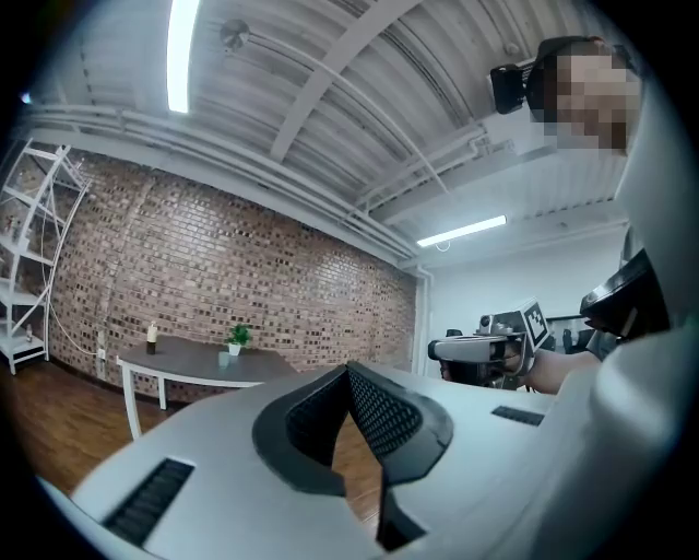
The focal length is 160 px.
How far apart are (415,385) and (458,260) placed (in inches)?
126.27

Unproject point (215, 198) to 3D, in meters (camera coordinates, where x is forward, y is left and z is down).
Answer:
(1.419, 1.471, -0.880)

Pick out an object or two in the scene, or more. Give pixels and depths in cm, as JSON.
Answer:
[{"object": "cup", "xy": [222, 358], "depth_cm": 88.7}]

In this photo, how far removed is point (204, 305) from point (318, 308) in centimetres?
129.0

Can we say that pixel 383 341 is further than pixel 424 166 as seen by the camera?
Yes

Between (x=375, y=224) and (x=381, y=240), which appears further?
(x=381, y=240)

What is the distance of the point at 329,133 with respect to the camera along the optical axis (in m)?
1.392

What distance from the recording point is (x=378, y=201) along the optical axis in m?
2.203

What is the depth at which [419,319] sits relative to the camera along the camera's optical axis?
3475mm

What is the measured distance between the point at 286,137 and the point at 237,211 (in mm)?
955

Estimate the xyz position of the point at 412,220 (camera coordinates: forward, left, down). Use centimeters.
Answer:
(266.6, -109.6, -100.3)

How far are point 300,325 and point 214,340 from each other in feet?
3.145

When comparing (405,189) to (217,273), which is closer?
(217,273)

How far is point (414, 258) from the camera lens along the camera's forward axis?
3108mm

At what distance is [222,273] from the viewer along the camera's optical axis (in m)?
1.429

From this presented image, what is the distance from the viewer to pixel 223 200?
1.473 metres

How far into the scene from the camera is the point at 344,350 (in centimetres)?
225.5

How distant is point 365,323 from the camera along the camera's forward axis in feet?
8.441
